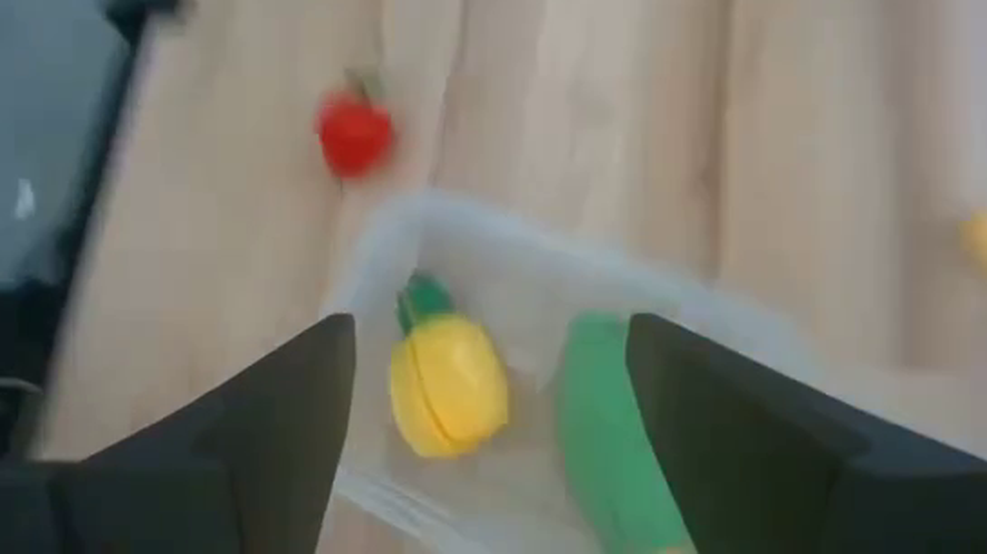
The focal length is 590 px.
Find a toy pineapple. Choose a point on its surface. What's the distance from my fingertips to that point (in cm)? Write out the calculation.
Where the fingertips would meet: at (501, 331), depth ≈ 10.9 cm
Toy pineapple: at (448, 390), depth ≈ 23.4 cm
Ahead = object depth - fingertip depth = 23.4 - 10.9 = 12.5 cm
Right of the fingertips ≈ -0.9 cm
Down from the fingertips ≈ 4.5 cm
Distance = √(ahead² + right² + down²) = √(12.5² + (-0.9)² + 4.5²) = 13.3 cm
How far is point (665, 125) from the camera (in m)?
0.28
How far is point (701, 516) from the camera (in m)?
0.08
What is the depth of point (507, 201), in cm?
29.2
